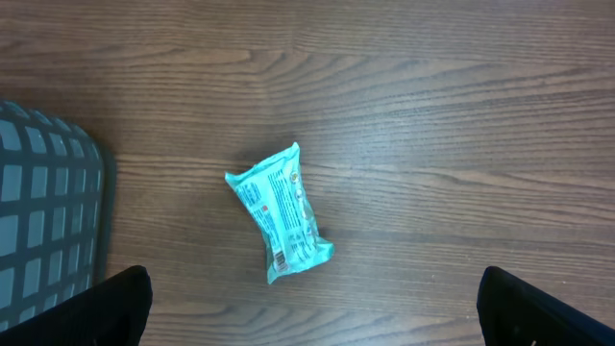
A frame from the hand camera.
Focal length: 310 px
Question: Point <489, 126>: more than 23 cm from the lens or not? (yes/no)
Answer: yes

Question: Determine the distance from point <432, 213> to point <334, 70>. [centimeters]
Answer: 19.1 cm

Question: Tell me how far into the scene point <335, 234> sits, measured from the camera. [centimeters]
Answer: 34.4 cm

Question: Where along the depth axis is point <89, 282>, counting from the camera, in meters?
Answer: 0.304 m

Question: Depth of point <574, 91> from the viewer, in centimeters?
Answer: 34.0 cm

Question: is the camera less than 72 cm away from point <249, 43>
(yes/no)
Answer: yes

